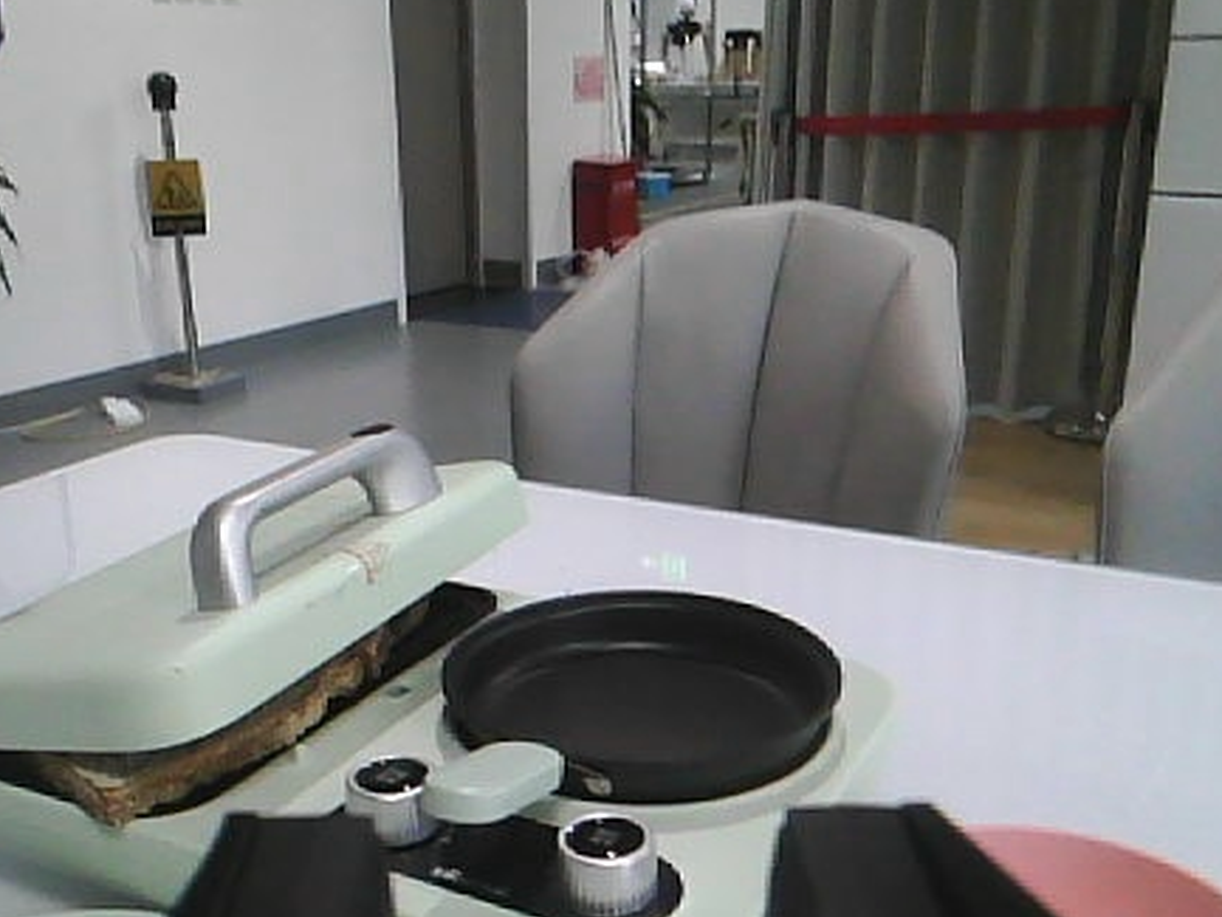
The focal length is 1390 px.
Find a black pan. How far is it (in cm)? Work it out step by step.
Pixel: (675, 698)
Edge pixels: (447, 698), (836, 698)
Apparent size = 836 − 447 = 389 px
Physical size ≈ 15.4 cm
Depth = focal length × physical size / apparent size = 1390 × 15.4 / 389 = 55.0 cm
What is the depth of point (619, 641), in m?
0.642
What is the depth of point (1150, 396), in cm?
118.5
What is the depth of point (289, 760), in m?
0.544
